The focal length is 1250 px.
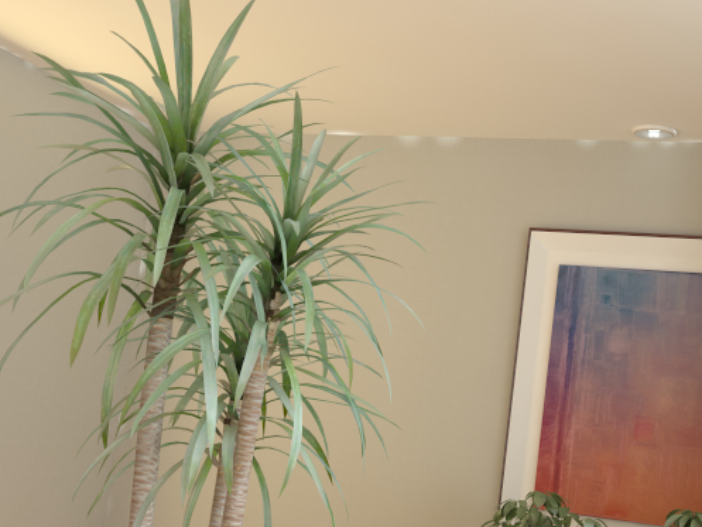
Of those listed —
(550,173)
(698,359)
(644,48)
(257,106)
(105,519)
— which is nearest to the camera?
(257,106)

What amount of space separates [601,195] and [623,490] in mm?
1625

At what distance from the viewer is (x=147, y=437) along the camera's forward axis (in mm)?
2324

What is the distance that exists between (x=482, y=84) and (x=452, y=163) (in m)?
1.11

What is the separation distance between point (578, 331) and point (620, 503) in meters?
0.96

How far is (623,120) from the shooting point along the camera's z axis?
257 inches

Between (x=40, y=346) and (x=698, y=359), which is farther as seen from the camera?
(x=40, y=346)

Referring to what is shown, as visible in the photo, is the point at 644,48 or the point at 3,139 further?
the point at 3,139

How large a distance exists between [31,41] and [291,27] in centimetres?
156

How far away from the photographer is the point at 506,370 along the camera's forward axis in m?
6.92

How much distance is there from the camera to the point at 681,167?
6.75 m

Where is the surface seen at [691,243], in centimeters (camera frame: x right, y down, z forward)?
(181, -10, 660)

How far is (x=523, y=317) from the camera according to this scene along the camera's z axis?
688 cm

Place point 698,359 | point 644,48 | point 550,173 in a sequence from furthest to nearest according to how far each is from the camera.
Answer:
point 550,173, point 698,359, point 644,48

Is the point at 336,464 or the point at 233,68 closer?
the point at 233,68

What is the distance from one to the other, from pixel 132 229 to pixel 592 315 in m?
2.95

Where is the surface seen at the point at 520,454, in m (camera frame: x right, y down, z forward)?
(0.93, 1.05, 6.77)

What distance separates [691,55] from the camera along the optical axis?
5.40 metres

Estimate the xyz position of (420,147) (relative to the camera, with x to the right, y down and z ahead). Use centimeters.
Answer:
(41, -68, 737)

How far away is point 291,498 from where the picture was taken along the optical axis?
7.29 meters

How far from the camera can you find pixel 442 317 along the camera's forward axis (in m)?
7.13

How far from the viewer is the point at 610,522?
6531 mm

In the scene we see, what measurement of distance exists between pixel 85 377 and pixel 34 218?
107 centimetres
